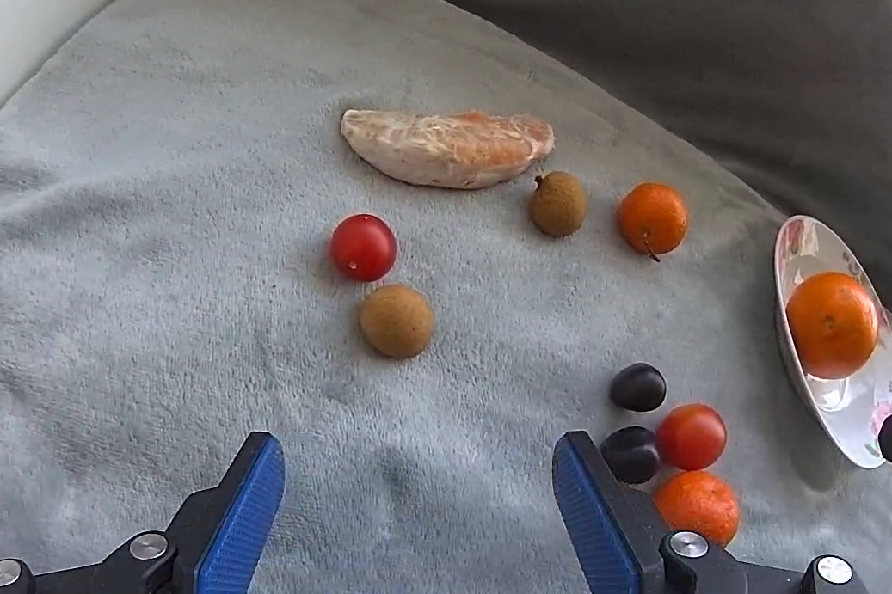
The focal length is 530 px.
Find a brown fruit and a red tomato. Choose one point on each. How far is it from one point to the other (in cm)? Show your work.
Brown fruit: at (393, 316), depth ≈ 18.3 cm
Red tomato: at (365, 242), depth ≈ 18.8 cm
Offset in the image plane ≈ 2.8 cm
Depth offset = 18.8 - 18.3 = 0.5 cm
Total distance = √(offset in the image plane² + depth offset²) = √(2.8² + 0.5²) = 2.8 cm
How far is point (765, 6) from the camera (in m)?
0.243
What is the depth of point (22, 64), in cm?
17.5
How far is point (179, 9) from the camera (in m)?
0.223
